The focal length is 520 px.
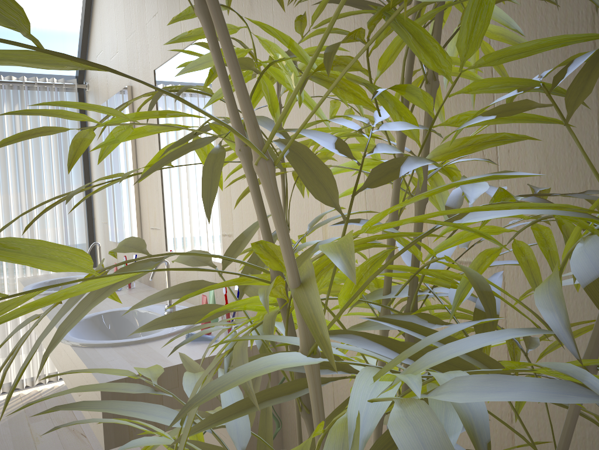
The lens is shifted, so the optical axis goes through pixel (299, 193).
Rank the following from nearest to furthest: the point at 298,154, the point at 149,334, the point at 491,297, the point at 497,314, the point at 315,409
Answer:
the point at 315,409 → the point at 298,154 → the point at 491,297 → the point at 497,314 → the point at 149,334

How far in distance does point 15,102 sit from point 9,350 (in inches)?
64.3

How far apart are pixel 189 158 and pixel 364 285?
6.44 feet

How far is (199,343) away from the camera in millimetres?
1649

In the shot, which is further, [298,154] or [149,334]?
[149,334]

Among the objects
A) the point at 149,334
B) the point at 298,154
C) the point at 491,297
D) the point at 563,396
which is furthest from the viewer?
the point at 149,334

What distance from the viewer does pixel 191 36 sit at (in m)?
0.47

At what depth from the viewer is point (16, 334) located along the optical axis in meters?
3.43

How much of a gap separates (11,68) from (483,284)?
14271 mm

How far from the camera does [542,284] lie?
24 cm

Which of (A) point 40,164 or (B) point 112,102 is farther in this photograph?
(A) point 40,164

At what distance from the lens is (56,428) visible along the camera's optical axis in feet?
1.56

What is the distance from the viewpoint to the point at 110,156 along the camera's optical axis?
3.17m

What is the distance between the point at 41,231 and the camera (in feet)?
11.6

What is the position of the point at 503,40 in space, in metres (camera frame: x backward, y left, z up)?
(-0.61, -0.24, 0.18)

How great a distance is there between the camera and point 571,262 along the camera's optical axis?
0.76 ft

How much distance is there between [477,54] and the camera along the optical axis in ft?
2.05

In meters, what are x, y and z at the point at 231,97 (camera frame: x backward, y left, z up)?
(-0.37, 0.05, 0.07)

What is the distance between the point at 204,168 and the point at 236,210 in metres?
1.39

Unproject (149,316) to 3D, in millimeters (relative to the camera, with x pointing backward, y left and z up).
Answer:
(-2093, 606, -493)

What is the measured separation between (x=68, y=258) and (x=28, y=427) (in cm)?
324

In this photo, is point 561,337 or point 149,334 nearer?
point 561,337

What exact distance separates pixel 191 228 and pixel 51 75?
2231mm
